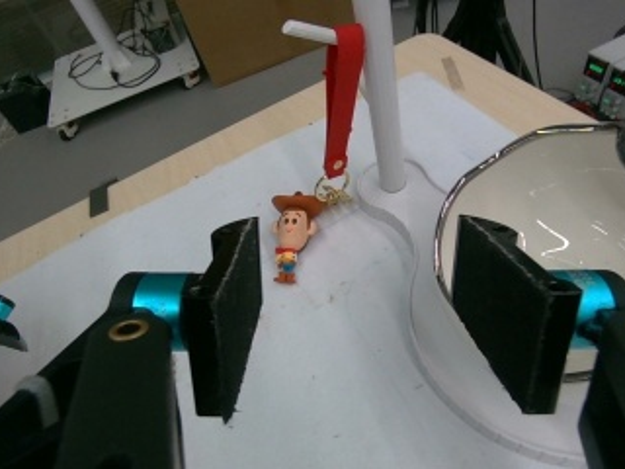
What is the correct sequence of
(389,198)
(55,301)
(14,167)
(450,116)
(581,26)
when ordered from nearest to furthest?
(389,198) → (55,301) → (450,116) → (581,26) → (14,167)

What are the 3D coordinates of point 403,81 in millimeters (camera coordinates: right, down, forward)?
(96, -162, 447)

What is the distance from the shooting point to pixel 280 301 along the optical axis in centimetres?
31.0

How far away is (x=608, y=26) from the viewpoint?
1.496m

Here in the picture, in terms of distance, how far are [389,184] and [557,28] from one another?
1.663 metres

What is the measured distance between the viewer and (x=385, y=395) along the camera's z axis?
25.2 cm

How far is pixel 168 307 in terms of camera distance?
75 millimetres

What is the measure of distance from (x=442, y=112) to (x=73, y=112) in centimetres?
178.6

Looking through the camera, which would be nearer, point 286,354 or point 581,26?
point 286,354

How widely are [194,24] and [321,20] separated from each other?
1.676 ft

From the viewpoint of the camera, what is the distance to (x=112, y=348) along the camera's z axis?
0.061m

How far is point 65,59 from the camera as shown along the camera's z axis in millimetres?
2095

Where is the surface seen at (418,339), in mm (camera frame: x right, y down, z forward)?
(64, 63, 255)

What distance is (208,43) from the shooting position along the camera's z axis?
1650 mm

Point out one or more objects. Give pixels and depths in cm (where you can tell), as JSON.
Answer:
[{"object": "small cowboy figure keychain", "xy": [291, 235], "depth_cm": 32.1}, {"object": "white post", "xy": [379, 88], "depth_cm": 26.4}, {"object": "round mirror", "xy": [575, 206]}, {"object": "white mat", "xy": [331, 389], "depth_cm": 26.2}]

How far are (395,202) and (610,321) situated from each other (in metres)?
0.263

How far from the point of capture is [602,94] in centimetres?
116.7

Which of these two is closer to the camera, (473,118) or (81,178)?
(473,118)
